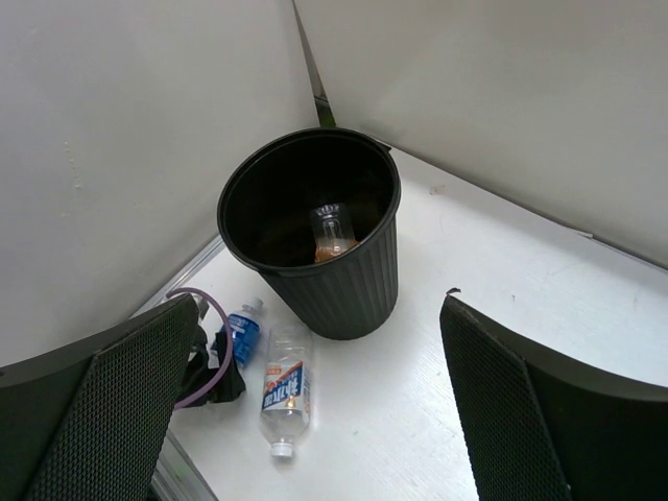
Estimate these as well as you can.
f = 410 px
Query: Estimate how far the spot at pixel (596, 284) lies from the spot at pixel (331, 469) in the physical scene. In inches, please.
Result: 19.7
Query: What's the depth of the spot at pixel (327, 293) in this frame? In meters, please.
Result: 0.517
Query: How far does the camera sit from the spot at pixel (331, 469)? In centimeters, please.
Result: 58.1
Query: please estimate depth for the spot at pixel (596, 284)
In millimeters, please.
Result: 644
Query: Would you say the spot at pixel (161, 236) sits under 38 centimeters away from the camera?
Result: No
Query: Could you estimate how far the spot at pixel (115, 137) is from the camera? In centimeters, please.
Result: 65.8
